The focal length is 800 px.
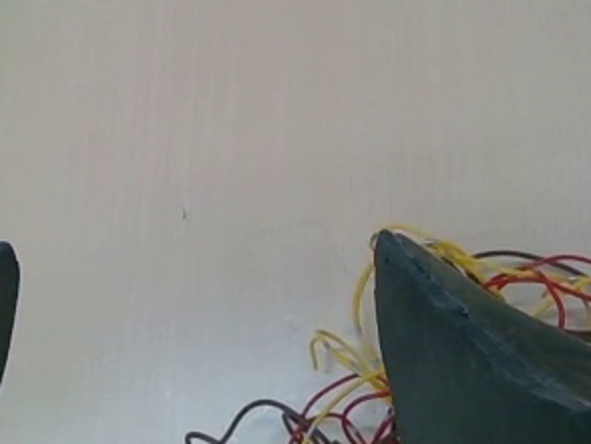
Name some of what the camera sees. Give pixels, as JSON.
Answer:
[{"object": "cables", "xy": [559, 310]}]

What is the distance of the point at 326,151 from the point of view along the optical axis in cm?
32.1

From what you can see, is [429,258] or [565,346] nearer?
[565,346]

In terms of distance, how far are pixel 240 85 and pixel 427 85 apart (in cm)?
8.1

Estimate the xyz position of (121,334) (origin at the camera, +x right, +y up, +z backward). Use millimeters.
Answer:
(-71, -46, -324)

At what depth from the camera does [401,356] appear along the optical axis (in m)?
0.132

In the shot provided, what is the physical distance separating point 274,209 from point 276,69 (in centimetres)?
6.5

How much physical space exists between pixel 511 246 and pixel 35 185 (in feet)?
0.696

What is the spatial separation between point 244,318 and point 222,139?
7.9 cm

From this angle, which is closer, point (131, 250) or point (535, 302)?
point (535, 302)

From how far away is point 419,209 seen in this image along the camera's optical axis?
0.302m

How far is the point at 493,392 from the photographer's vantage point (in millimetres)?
89

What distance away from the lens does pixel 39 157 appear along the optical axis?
1.205 ft

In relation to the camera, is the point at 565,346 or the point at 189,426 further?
the point at 189,426

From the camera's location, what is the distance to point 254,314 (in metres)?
0.309

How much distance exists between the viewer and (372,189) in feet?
1.017

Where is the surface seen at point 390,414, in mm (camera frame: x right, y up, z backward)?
(32, -65, -278)

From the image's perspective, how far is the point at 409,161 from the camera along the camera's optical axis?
309 mm
